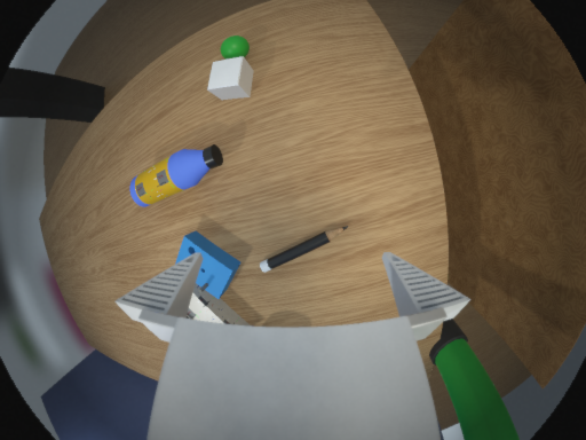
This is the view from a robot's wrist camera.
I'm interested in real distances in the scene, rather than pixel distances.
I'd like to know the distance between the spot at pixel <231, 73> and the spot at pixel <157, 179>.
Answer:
17 centimeters
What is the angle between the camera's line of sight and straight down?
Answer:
14 degrees
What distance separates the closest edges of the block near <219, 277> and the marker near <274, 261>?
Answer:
3 centimeters
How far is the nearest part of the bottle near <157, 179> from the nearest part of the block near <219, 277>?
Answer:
6 centimeters
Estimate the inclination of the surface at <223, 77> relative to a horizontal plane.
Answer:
0 degrees
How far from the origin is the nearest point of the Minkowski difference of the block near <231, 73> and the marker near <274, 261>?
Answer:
21 centimeters
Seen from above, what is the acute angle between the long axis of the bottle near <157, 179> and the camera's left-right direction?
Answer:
15 degrees
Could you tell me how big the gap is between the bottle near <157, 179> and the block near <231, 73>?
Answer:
7 centimeters
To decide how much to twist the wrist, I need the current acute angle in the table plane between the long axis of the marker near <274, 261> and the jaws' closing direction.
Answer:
29 degrees
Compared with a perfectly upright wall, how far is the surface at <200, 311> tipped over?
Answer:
89 degrees
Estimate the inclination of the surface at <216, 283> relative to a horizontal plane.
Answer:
1 degree
